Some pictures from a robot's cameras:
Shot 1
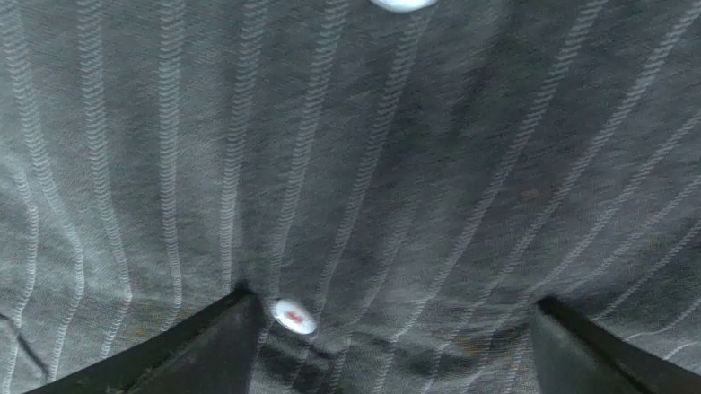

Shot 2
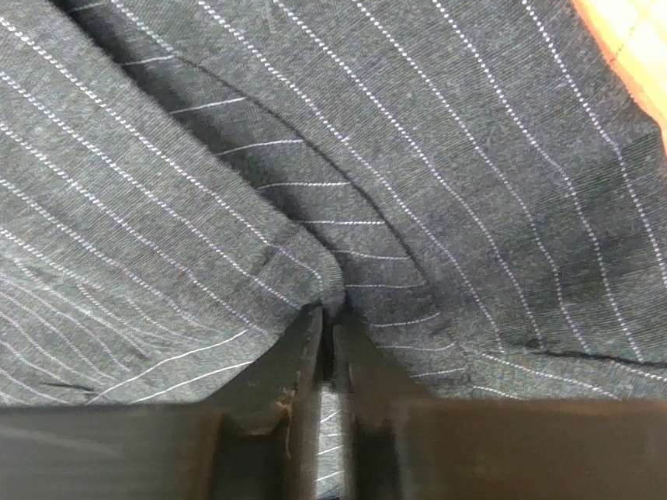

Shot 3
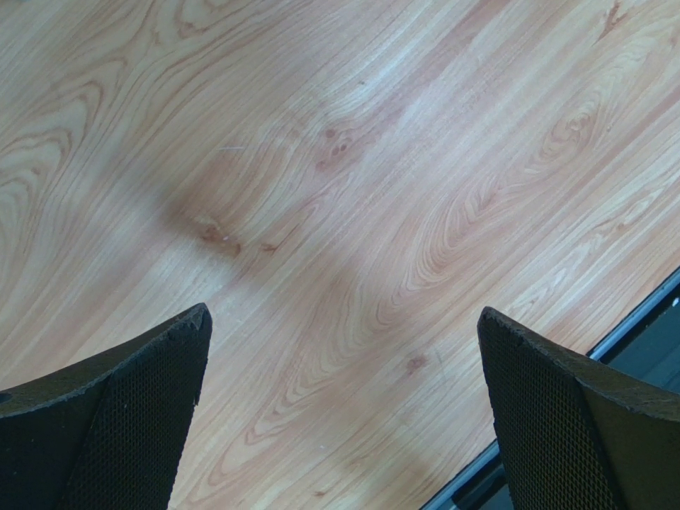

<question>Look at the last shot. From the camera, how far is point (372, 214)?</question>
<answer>Approx. 0.296 m</answer>
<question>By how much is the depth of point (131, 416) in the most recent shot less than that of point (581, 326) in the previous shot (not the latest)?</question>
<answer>0.032 m</answer>
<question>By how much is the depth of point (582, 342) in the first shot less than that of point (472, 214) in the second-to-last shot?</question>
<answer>0.021 m</answer>
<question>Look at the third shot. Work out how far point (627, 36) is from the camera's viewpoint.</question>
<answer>Approx. 0.295 m</answer>
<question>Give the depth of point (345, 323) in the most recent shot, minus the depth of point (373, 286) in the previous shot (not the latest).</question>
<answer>0.171 m</answer>
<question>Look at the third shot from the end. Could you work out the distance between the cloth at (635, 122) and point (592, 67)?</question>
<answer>Approx. 0.013 m</answer>
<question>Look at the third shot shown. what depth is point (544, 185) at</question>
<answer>Approx. 0.317 m</answer>
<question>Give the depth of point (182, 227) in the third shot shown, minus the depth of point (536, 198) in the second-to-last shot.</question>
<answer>0.152 m</answer>
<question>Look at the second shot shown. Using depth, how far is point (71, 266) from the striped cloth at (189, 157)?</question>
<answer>Approx. 0.049 m</answer>
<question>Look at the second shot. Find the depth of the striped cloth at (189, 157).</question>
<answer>Approx. 0.124 m</answer>
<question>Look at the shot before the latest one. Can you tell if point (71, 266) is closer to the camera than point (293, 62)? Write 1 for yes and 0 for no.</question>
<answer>0</answer>
